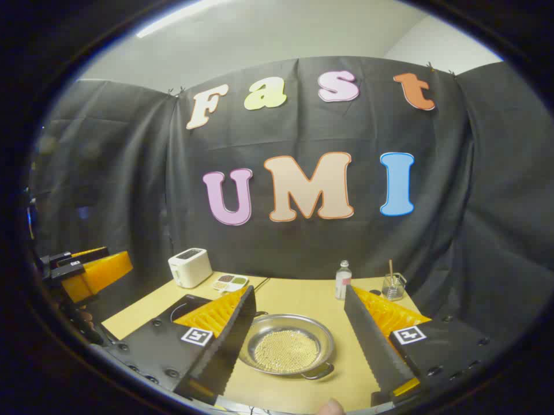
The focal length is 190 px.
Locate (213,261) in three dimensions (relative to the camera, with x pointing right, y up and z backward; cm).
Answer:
(-35.7, -33.1, -94.9)

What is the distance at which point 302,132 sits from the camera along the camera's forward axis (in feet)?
2.458

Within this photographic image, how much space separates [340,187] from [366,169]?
5.80 inches

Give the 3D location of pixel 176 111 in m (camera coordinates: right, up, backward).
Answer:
(-0.661, 0.682, -0.899)

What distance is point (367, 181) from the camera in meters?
0.711

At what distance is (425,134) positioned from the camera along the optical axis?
0.599m

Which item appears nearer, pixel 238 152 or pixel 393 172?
pixel 393 172

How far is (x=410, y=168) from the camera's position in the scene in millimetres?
647

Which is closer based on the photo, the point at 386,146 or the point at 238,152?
the point at 386,146

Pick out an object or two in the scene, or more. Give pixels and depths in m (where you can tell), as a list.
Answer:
- small divided dish (229, 282): 0.781 m
- glass (393, 285)
- pot (286, 347): 0.396 m
- small bottle (343, 279): 0.618 m
- cooktop (183, 305): 0.506 m

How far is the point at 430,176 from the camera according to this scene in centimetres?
62.4

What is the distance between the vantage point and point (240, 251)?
90.0 cm

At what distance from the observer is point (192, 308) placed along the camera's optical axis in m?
0.500

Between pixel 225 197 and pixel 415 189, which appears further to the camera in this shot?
pixel 225 197

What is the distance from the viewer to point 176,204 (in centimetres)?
95.5

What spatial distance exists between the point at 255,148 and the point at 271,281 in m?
0.711

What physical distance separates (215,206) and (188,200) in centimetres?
17.7

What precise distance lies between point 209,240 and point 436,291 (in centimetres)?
133.7
